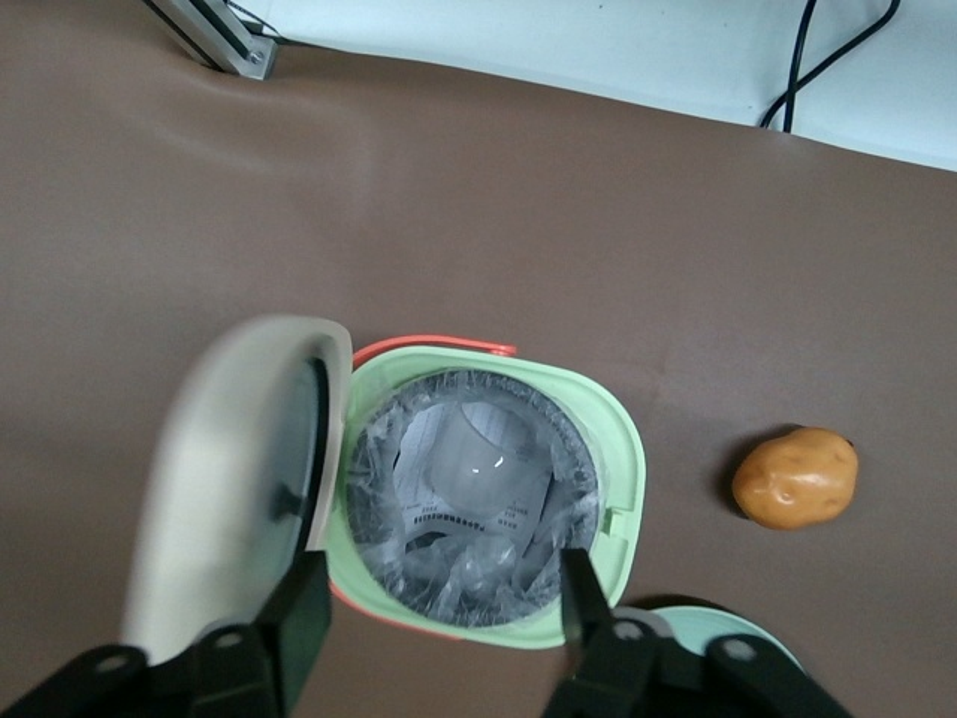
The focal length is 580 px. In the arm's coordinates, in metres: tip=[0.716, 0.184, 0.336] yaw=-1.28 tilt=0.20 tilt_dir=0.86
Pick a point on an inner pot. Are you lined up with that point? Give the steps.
Inner pot: at (471, 503)
Where the gripper would land: (501, 472)
Gap right in the image ≈ -0.017 m
Gap up in the image ≈ -0.017 m
Image right, in the arm's axes = (cos(yaw), sin(yaw)) = (cos(-1.28), sin(-1.28)) = (0.287, -0.958)
Image up, in the arm's axes = (-sin(yaw), cos(yaw)) = (0.958, 0.287)
Move = gap right × image right + gap up × image up = -0.017 × (0.287, -0.958) + (-0.017) × (0.958, 0.287) = (-0.021, 0.011) m
Goal = tip + move = (0.716, 0.184) + (-0.021, 0.011) = (0.695, 0.195) m
Length of the move = √((-0.021)² + 0.011²) = 0.024 m
Lined up (within 0.02 m)? 0.024 ≥ 0.02, so no
